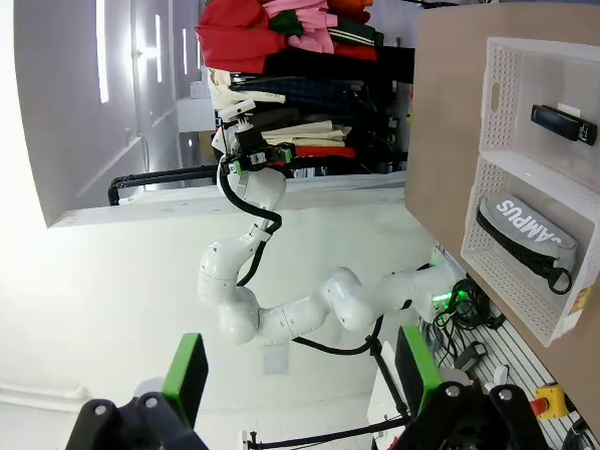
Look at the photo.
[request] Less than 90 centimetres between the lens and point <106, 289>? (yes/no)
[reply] No
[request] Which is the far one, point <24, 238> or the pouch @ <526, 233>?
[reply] Point <24, 238>
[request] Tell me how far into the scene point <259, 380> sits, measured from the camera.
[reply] 270.6 centimetres
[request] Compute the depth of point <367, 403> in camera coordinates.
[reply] 302.2 centimetres
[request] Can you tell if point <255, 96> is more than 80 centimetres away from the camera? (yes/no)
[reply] Yes
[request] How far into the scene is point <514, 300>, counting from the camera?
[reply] 54.0 centimetres
